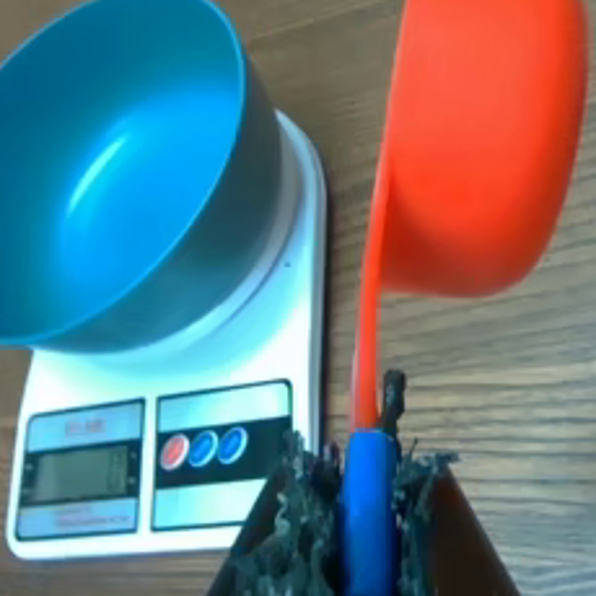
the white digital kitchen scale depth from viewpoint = 35.8 centimeters
